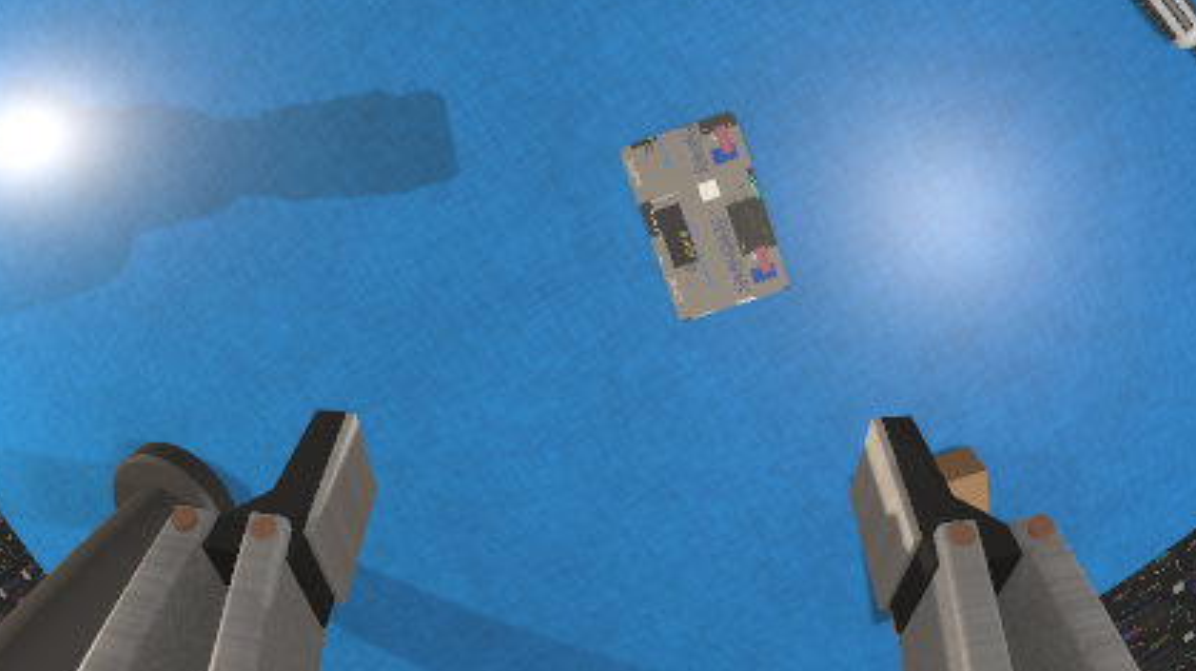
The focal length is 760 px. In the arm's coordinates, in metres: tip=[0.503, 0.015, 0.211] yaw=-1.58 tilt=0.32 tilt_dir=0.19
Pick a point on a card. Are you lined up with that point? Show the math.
Card: pixel (706, 215)
Spot straight below the gripper: (647, 226)
Error right in the picture ≈ 0.026 m
Error up in the picture ≈ 0.006 m
Picture right, in the arm's axes = (cos(yaw), sin(yaw)) = (cos(-1.58), sin(-1.58)) = (-0.009, -1.000)
Picture up, in the arm's axes = (-sin(yaw), cos(yaw)) = (1.000, -0.009)
Move = error right × picture right + error up × picture up = 0.026 × (-0.009, -1.000) + 0.006 × (1.000, -0.009) = (0.006, -0.026) m
Target = tip + move = (0.503, 0.015) + (0.006, -0.026) = (0.509, -0.011) m
Length of the move = √(0.006² + (-0.026)²) = 0.027 m
Lined up (within 0.02 m)? 0.027 ≥ 0.02, so no
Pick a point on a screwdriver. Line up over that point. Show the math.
Screwdriver: pixel (1166, 4)
Spot straight below the gripper: (647, 226)
Error right in the picture ≈ 0.246 m
Error up in the picture ≈ 0.121 m
Picture right, in the arm's axes = (cos(yaw), sin(yaw)) = (cos(-1.58), sin(-1.58)) = (-0.009, -1.000)
Picture up, in the arm's axes = (-sin(yaw), cos(yaw)) = (1.000, -0.009)
Move = error right × picture right + error up × picture up = 0.246 × (-0.009, -1.000) + 0.121 × (1.000, -0.009) = (0.119, -0.247) m
Target = tip + move = (0.503, 0.015) + (0.119, -0.247) = (0.622, -0.232) m
Length of the move = √(0.119² + (-0.247)²) = 0.274 m
Already lined up (within 0.02 m)? 0.274 ≥ 0.02, so no
